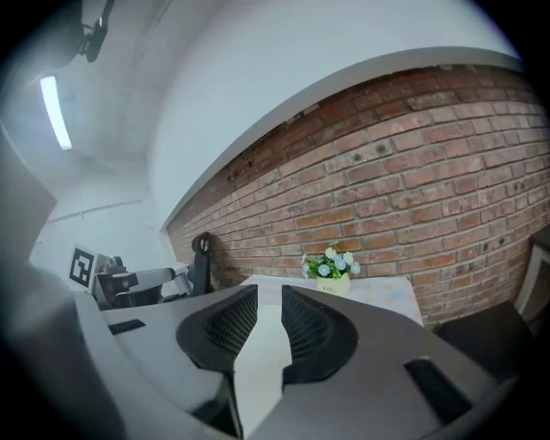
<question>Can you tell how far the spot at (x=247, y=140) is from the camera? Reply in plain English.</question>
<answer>It's roughly 496 mm from the lens.</answer>
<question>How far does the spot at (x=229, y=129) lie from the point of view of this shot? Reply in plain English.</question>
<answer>About 462 mm.</answer>
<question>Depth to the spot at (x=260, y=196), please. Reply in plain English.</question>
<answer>Its depth is about 633 mm.</answer>
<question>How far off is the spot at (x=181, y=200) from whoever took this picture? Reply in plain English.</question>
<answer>The camera is 975 mm from the spot at (x=181, y=200).</answer>
